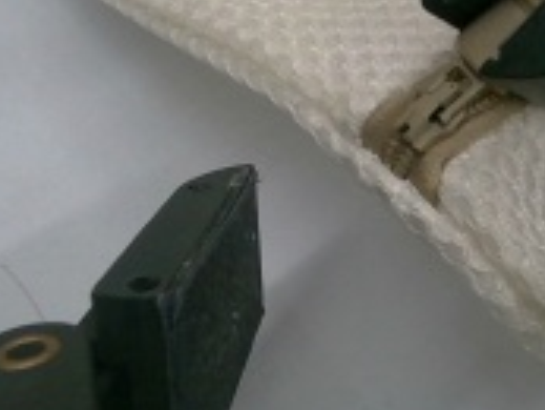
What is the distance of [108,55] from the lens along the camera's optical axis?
0.15 m

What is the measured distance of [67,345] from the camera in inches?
2.57

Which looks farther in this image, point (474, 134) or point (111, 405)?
point (474, 134)

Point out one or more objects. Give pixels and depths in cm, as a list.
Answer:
- beige zipper (436,121): 8.7 cm

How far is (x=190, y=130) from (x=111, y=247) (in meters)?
0.03

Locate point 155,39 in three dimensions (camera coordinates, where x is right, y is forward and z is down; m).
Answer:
(-0.025, 0.156, -0.037)

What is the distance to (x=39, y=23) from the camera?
0.507ft

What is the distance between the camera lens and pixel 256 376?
0.12m

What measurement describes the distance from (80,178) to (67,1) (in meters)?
0.04

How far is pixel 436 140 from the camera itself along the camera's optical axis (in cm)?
8.7

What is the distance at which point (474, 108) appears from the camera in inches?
3.41

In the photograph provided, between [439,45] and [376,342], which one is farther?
[376,342]

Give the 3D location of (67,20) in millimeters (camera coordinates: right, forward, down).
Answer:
(-43, 155, -40)

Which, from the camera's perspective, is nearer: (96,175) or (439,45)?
(439,45)

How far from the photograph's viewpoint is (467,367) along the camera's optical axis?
0.420ft

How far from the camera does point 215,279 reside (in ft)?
0.25

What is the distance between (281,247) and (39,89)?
5.9cm
